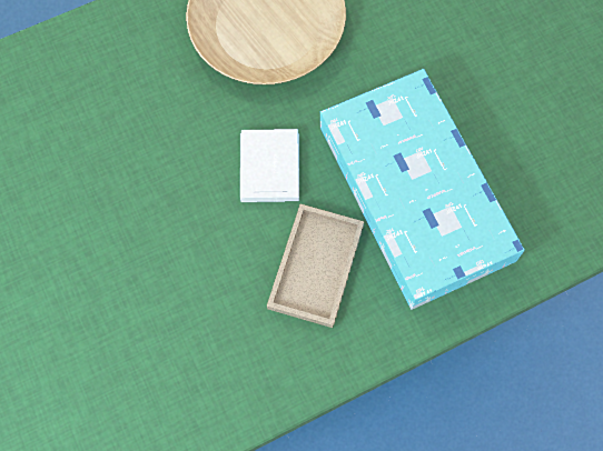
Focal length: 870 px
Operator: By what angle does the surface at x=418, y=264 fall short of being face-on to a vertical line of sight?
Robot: 0 degrees.
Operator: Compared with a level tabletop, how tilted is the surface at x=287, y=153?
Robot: 0 degrees.
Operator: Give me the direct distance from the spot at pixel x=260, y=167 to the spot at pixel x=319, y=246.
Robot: 0.11 metres.
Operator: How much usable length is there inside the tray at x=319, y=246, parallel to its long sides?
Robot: 0.10 metres.
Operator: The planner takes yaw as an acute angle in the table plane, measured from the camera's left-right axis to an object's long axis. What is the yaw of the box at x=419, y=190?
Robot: 66 degrees.
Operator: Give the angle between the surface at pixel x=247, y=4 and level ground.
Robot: 0 degrees.
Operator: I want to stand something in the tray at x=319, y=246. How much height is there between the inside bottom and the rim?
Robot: 0.01 metres.
